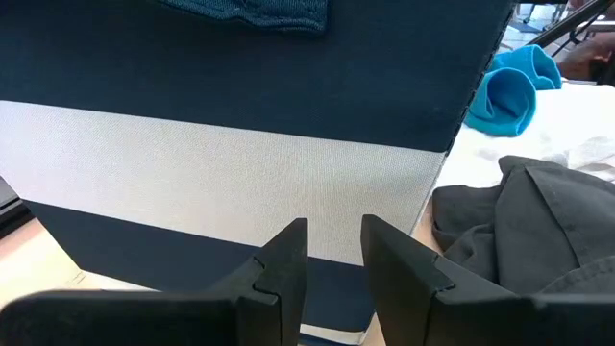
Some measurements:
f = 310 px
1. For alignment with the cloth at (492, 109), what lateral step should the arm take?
right by 0.211 m
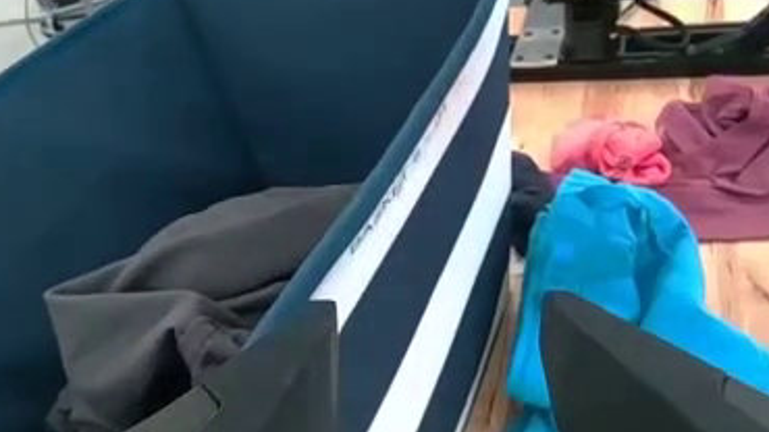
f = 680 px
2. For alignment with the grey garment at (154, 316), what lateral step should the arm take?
left by 0.108 m
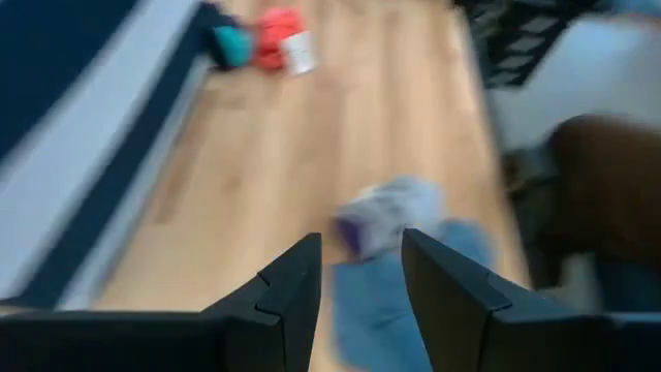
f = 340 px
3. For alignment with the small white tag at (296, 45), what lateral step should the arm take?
left by 0.062 m
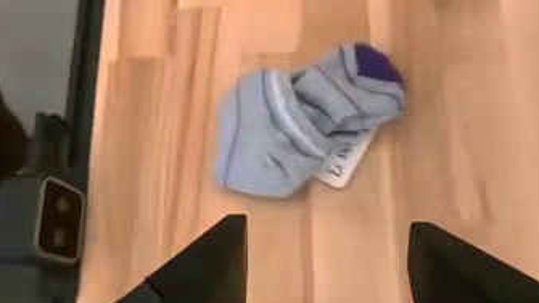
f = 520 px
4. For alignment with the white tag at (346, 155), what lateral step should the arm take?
right by 0.029 m
